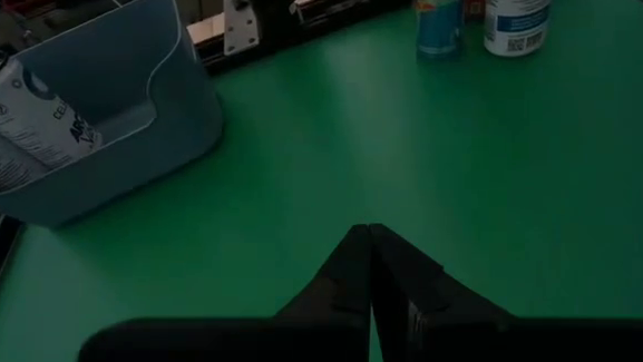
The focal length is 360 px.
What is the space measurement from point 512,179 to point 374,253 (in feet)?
0.80

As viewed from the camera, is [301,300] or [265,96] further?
[265,96]

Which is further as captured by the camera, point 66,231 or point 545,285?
point 66,231

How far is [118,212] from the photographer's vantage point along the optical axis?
395mm

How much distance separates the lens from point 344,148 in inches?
14.01

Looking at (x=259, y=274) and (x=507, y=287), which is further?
(x=259, y=274)

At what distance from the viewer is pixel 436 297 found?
0.06 metres

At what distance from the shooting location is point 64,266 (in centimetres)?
36.9

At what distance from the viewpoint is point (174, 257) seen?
1.099 ft

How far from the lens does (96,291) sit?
1.110 feet

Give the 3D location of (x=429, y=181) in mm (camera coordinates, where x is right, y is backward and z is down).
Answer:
(92, -305, 0)

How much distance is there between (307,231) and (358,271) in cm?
23.9

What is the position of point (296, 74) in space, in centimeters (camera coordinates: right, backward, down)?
(-3.1, -45.4, -13.5)

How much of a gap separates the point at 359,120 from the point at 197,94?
6.46 inches

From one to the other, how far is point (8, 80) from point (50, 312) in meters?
0.21

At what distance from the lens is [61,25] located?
303.1cm

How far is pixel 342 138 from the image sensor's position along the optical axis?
0.36 meters
